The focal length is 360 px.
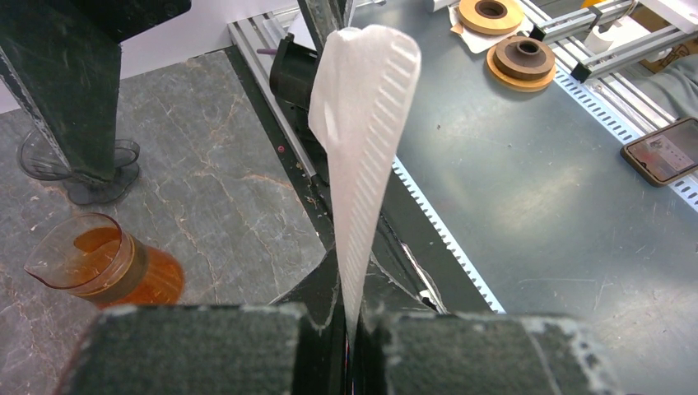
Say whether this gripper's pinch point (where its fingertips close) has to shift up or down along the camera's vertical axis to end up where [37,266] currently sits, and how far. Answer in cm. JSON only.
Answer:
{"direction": "down", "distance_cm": 4.1}

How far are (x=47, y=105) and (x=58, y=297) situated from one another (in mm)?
418

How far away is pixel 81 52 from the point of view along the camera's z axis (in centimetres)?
13.1

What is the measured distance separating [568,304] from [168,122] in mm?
613

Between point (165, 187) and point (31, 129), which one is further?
point (31, 129)

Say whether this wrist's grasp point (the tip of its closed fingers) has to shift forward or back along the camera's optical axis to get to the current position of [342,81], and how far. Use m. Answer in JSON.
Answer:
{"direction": "back", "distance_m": 0.059}

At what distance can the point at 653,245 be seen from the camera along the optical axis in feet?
1.546

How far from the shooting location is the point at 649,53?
0.651 m

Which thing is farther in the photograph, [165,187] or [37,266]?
[165,187]

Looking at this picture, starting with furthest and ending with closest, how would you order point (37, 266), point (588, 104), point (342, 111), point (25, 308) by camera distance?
point (588, 104) > point (25, 308) > point (37, 266) > point (342, 111)

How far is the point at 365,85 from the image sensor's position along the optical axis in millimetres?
81

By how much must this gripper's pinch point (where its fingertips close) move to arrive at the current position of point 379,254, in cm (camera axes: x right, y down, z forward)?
(3.3, 5.3, 30.3)

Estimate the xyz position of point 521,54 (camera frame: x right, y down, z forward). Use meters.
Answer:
(0.281, -0.243, 0.596)

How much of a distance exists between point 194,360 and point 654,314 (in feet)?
1.839

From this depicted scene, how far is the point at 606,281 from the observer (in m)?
0.445

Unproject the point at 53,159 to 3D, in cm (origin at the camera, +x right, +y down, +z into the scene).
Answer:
(-37.9, -4.9, 44.3)

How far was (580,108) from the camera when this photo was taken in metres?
0.593

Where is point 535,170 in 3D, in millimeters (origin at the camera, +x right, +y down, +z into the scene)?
(268, -41, 525)

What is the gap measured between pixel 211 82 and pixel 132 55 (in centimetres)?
14.3

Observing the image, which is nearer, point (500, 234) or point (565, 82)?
point (500, 234)

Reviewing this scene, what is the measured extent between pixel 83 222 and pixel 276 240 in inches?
7.96

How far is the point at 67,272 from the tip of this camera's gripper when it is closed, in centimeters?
31.9

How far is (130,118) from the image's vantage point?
0.549 metres

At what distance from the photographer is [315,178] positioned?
50.5 cm

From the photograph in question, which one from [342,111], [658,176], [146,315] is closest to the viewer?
[146,315]

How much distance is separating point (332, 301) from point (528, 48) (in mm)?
674

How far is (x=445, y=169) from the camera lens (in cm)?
52.0
